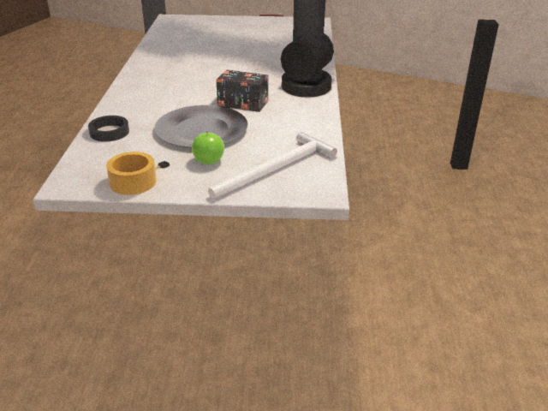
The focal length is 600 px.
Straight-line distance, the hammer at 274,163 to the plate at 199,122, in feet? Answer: 1.0 feet
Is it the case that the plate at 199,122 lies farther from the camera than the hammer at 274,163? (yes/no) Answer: Yes
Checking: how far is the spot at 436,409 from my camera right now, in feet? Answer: 6.1 feet
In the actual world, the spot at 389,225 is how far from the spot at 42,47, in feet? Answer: 10.4 feet
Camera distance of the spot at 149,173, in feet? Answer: 4.2 feet
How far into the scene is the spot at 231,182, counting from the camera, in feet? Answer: 4.2 feet
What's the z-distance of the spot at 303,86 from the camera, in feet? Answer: 5.5 feet
